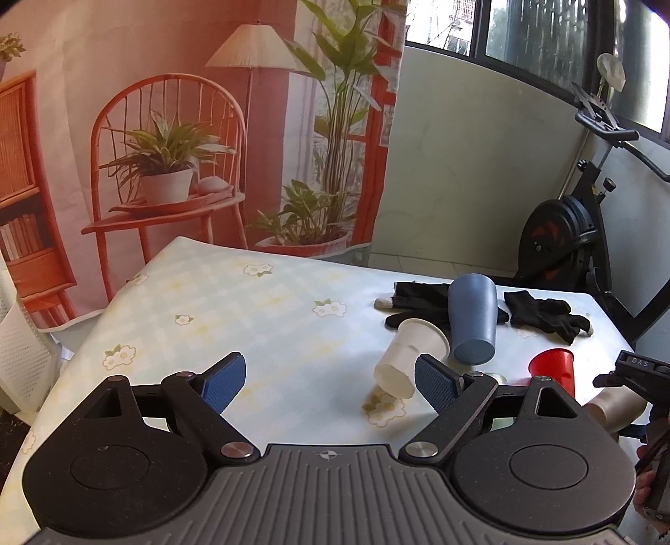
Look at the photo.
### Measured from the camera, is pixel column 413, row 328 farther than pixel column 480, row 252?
Nope.

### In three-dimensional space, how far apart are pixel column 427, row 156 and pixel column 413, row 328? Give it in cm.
~111.7 cm.

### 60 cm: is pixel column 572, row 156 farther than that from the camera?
Yep.

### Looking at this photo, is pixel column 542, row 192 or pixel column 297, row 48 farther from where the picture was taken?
Pixel column 542, row 192.

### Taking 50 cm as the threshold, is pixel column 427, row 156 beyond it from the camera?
Yep.

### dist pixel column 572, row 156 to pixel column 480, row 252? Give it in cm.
~72.8 cm.

